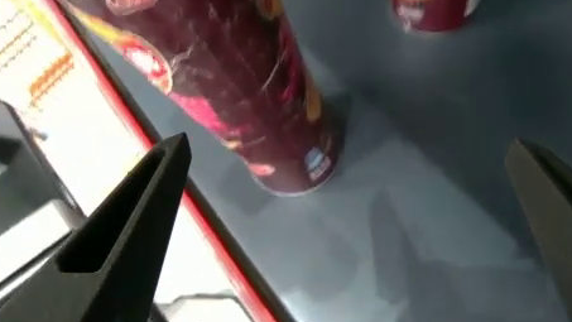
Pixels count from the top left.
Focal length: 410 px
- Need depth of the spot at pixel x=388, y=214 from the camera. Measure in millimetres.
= 264
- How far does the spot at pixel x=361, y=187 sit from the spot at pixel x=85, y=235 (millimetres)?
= 209
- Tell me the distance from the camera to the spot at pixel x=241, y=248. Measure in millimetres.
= 284
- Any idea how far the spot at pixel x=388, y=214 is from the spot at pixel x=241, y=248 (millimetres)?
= 101
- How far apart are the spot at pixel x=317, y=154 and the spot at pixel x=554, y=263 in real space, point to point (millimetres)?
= 158
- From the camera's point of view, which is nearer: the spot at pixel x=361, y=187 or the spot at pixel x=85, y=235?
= spot at pixel x=85, y=235
